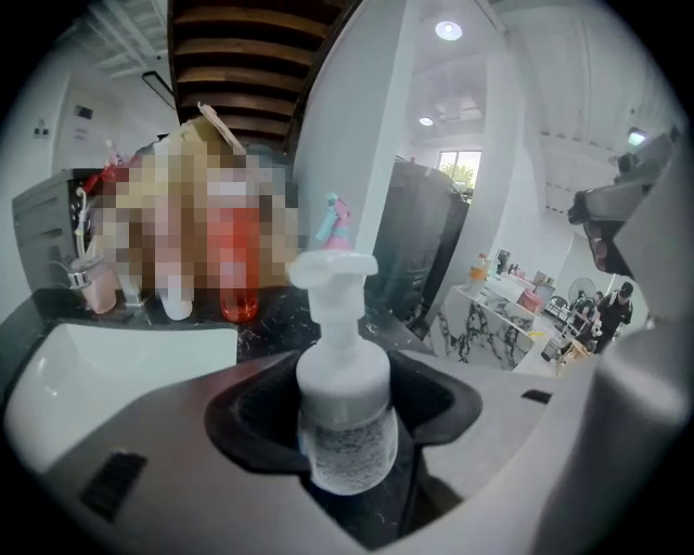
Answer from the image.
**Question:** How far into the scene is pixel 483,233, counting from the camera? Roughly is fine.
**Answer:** 35 in

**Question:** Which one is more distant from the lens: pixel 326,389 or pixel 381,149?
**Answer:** pixel 381,149

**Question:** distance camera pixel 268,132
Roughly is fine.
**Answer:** 55 in

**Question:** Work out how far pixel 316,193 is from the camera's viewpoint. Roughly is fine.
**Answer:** 44 in

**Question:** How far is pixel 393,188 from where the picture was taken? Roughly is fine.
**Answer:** 29 in

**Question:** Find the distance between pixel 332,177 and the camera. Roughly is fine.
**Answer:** 34 in

